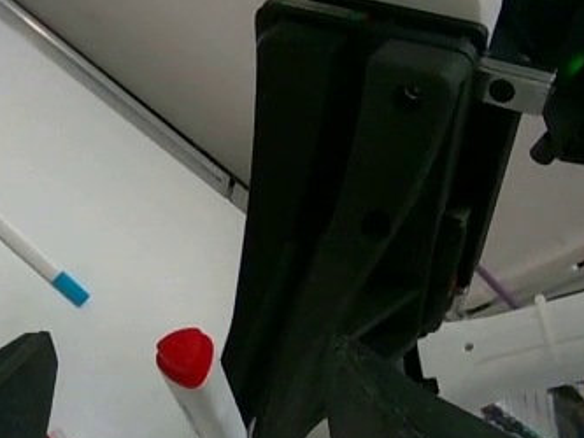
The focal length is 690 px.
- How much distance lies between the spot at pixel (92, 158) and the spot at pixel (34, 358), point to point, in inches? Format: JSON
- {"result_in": 20.0}
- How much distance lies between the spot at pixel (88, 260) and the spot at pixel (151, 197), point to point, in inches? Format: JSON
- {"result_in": 4.4}
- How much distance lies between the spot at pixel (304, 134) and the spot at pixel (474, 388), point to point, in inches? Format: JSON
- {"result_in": 14.5}
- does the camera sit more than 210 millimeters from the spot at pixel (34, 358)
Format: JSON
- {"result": false}
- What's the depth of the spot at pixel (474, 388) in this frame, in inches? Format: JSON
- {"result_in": 19.6}
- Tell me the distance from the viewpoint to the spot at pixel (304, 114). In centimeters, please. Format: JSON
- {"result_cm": 18.1}
